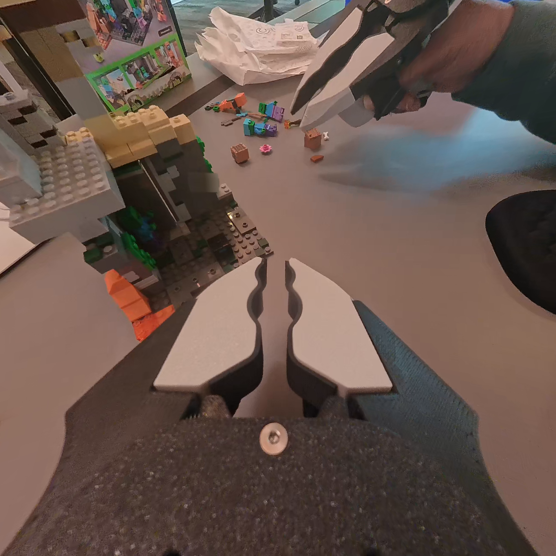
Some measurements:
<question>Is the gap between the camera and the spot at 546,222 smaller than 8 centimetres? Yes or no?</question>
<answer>No</answer>
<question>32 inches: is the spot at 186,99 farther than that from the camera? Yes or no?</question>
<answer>No</answer>
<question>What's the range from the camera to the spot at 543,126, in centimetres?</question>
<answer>23.1 centimetres</answer>
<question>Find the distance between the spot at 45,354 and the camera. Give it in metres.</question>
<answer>0.178 metres</answer>
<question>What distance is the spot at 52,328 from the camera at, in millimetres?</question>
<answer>190 millimetres</answer>
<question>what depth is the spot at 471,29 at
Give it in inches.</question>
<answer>7.6 inches</answer>
